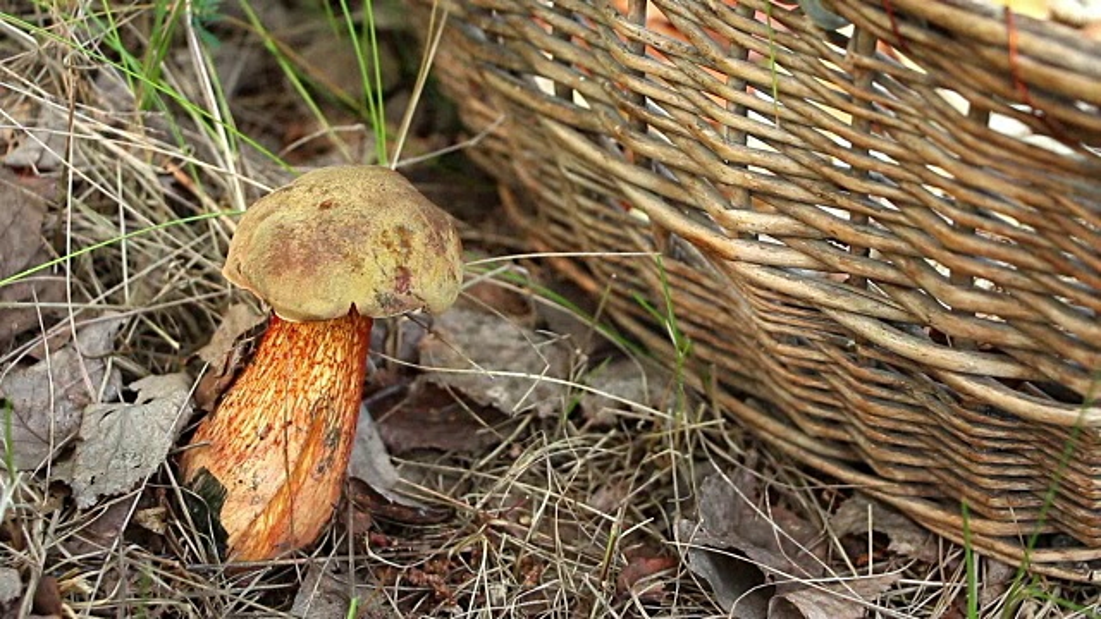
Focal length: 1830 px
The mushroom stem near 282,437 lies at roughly 56.5 centimeters from the camera.
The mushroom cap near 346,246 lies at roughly 52.3 centimeters from the camera.
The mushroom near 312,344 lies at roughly 55.9 centimeters from the camera.
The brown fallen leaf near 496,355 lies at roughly 68.3 centimeters from the camera.
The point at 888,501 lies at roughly 61.3 centimeters from the camera.
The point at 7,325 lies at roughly 62.1 centimeters from the camera.
